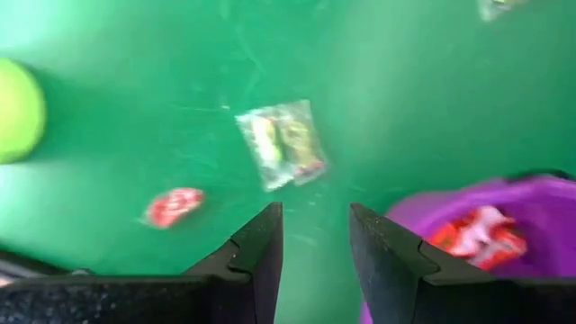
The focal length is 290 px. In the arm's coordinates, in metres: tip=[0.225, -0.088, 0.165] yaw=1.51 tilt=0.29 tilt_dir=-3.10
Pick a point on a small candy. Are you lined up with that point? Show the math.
Small candy: at (171, 206)
Spot straight below the gripper: (307, 175)
Gap right in the picture: about -0.130 m
Gap up in the picture: about -0.029 m
Picture right, in the arm's axes = (cos(yaw), sin(yaw)) = (cos(1.51), sin(1.51)) = (0.061, 0.998)
Picture up, in the arm's axes = (-sin(yaw), cos(yaw)) = (-0.998, 0.061)
Move = gap right * picture right + gap up * picture up = -0.130 * (0.061, 0.998) + (-0.029) * (-0.998, 0.061) = (0.021, -0.132) m
New position = tip + move = (0.225, -0.088) + (0.021, -0.132) = (0.246, -0.220) m
Distance to move = sqrt(0.021^2 + (-0.132)^2) = 0.134 m
Lined up (within 0.02 m)? 0.134 >= 0.02, so no
